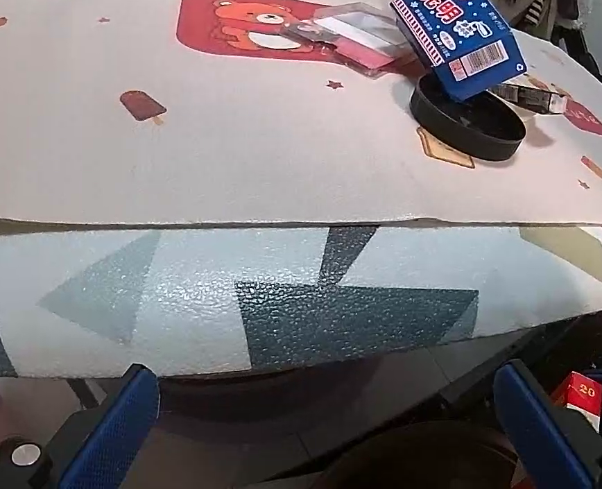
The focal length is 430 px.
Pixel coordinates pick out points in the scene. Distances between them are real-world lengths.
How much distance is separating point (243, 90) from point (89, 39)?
14.8 cm

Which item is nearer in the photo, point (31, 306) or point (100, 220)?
point (31, 306)

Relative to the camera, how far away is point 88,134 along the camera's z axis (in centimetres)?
21.2

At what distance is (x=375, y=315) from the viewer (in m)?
0.184

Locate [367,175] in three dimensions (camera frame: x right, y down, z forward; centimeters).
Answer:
(3.7, -3.9, 23.7)

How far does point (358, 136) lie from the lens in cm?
26.2

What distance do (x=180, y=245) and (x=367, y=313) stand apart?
3.41 inches

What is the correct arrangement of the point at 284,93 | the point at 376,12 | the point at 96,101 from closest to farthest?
the point at 96,101 → the point at 284,93 → the point at 376,12

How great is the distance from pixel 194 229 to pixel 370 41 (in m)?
0.288

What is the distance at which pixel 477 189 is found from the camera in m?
0.255

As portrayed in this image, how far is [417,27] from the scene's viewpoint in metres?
0.323

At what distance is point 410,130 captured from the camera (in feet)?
0.926

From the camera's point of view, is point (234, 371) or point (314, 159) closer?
point (234, 371)

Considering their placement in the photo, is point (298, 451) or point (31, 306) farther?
point (298, 451)

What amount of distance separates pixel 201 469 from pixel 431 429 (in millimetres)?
382

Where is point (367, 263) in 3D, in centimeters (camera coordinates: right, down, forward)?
(3.1, 0.9, 19.7)

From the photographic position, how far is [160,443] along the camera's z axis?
0.553m

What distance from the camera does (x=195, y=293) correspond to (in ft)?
0.556

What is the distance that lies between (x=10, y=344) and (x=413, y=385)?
0.691 metres

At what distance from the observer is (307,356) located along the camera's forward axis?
17.1 centimetres

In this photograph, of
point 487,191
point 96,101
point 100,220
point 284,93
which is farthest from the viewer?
point 284,93

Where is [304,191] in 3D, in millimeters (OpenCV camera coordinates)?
(2, -27, 218)

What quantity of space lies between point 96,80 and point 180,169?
11.3cm
